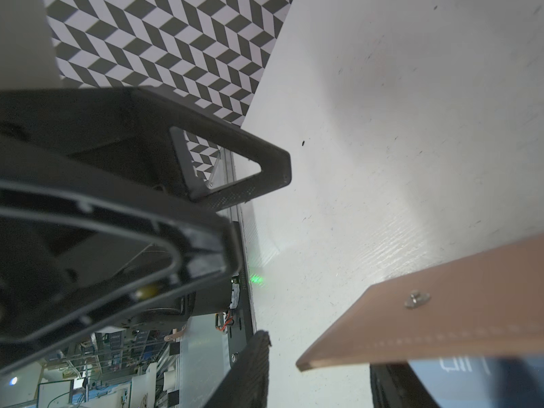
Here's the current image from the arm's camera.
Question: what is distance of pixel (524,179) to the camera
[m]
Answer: 0.087 m.

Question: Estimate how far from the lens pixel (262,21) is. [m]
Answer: 0.385 m.

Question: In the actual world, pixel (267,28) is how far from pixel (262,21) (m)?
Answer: 0.011 m.

